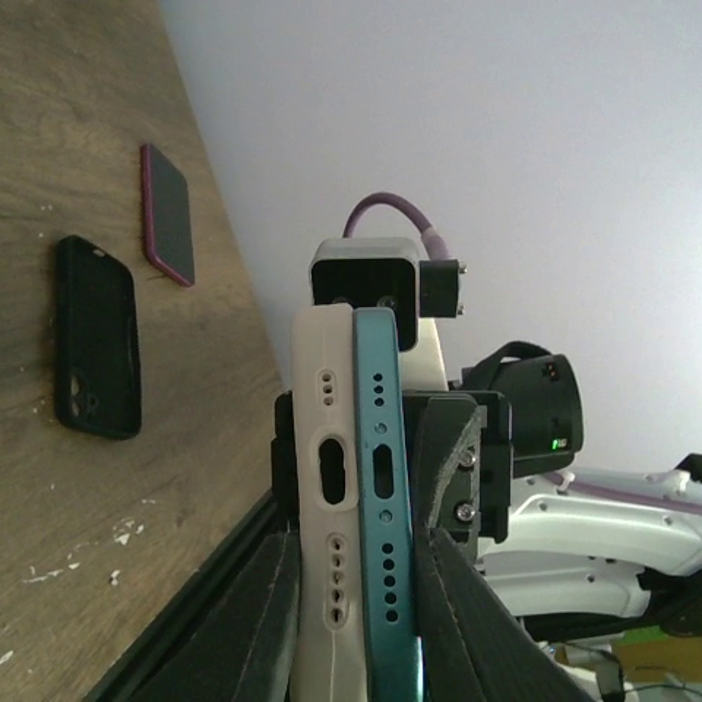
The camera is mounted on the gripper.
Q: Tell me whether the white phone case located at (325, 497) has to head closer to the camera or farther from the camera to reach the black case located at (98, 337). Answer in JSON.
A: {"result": "farther"}
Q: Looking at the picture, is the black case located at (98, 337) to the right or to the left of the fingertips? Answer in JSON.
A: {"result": "left"}
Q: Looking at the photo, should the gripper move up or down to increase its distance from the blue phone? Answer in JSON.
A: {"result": "down"}
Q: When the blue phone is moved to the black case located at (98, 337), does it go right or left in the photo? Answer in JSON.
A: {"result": "left"}
